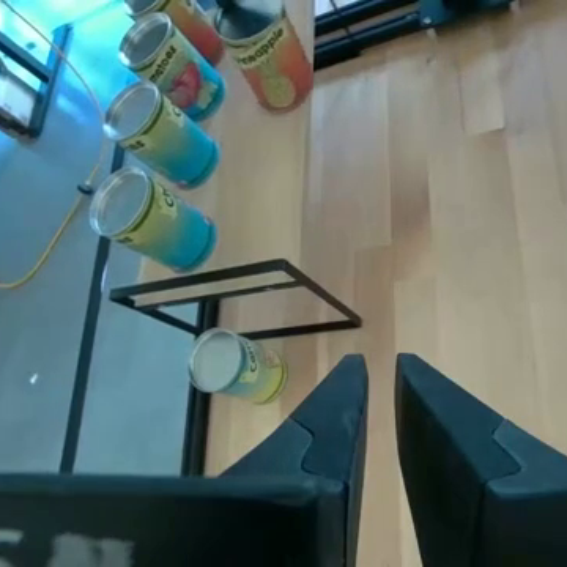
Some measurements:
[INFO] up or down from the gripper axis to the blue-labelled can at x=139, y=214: Down.
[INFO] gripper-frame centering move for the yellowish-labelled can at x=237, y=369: 4.2 inches to the left, 7.8 inches down.
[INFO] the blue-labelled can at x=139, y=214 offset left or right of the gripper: 7.0 inches to the left.
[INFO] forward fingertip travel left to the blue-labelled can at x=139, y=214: 13.4 inches.
